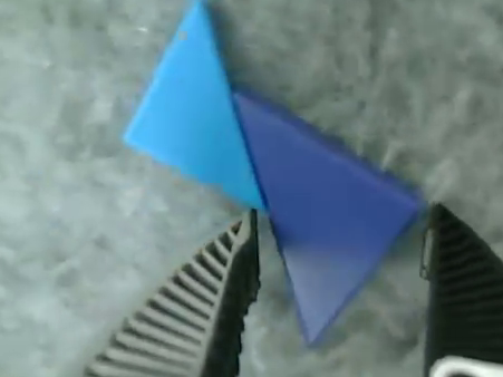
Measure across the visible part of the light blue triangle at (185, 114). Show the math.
True span: about 2.4 cm
Opposite edges: (125, 132), (231, 102)
Span in the image = sqrt((231 - 125)^2 + (132 - 102)^2) = 110 px
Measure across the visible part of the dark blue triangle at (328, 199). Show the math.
True span: about 3.0 cm
Opposite edges: (271, 216), (394, 180)
Span in the image = sqrt((394 - 271)^2 + (216 - 180)^2) = 128 px
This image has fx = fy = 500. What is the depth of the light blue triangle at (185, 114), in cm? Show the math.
Distance from the camera = focal length * true span / span in the image = 500 * 2.4 / 110 = 10.9 cm
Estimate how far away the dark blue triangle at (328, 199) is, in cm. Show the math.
Distance from the camera = focal length * true span / span in the image = 500 * 3.0 / 128 = 11.7 cm
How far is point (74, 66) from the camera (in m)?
0.111
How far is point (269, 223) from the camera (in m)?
0.123
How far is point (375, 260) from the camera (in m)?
0.119
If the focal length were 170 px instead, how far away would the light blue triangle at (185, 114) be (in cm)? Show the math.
Distance from the camera = focal length * true span / span in the image = 170 * 2.4 / 110 = 3.7 cm
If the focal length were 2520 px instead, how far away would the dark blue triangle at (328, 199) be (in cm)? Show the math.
Distance from the camera = focal length * true span / span in the image = 2520 * 3.0 / 128 = 59.1 cm
